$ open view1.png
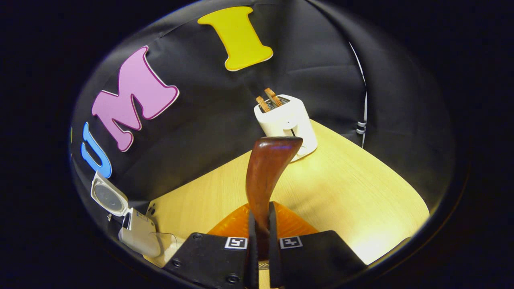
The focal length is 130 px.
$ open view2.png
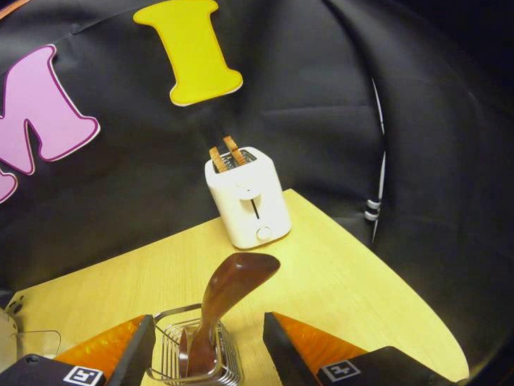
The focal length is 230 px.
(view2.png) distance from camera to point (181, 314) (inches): 11.8
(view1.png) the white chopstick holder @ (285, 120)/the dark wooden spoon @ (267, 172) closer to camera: dark wooden spoon
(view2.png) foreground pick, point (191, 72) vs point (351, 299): point (351, 299)
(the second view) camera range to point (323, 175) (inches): 22.9
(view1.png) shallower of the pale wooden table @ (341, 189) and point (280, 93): pale wooden table @ (341, 189)
